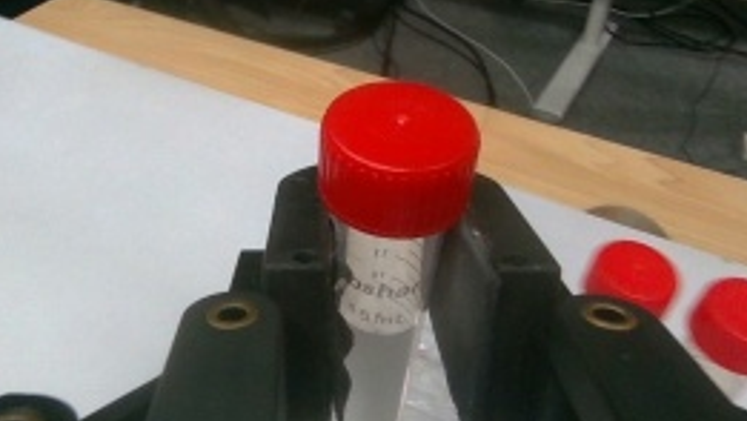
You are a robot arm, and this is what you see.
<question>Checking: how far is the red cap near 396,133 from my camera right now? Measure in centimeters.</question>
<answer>Approximately 7.1 centimeters.</answer>
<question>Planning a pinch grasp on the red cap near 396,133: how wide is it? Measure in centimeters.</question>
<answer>Looks like 1.7 centimeters.</answer>
